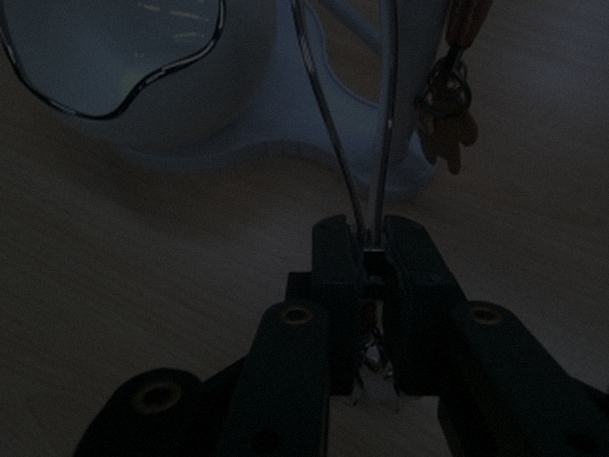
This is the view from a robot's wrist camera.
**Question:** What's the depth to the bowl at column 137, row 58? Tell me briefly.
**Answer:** About 25.8cm.

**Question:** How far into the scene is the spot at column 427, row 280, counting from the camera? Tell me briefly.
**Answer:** The camera is 8.0cm from the spot at column 427, row 280.

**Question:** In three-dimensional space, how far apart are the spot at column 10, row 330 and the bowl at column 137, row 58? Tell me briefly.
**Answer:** About 16.9cm apart.

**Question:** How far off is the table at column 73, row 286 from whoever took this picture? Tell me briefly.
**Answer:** Close to 23.5cm.

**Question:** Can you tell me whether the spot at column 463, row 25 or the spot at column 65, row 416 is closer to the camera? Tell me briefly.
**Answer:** Should be the spot at column 463, row 25.

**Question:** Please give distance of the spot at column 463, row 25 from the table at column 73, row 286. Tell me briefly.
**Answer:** They're about 23.0cm apart.

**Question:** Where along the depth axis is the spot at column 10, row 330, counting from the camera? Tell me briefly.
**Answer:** Its depth is about 22.8cm.

